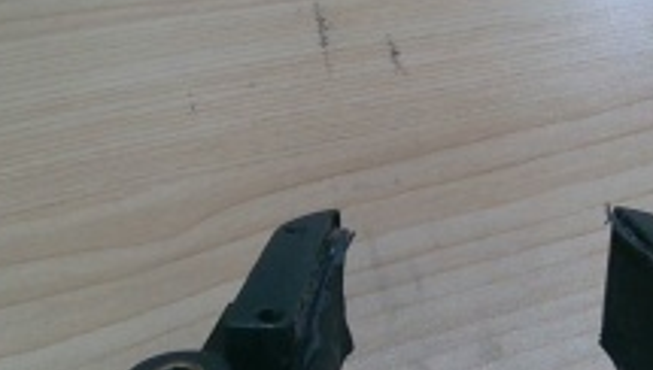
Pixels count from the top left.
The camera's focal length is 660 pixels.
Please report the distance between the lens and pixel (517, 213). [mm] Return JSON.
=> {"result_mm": 168}
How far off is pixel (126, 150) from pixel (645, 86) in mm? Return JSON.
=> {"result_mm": 154}
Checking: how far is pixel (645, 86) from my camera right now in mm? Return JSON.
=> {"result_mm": 188}
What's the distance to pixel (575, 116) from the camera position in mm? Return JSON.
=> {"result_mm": 185}
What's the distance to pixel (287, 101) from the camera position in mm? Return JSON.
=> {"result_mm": 203}
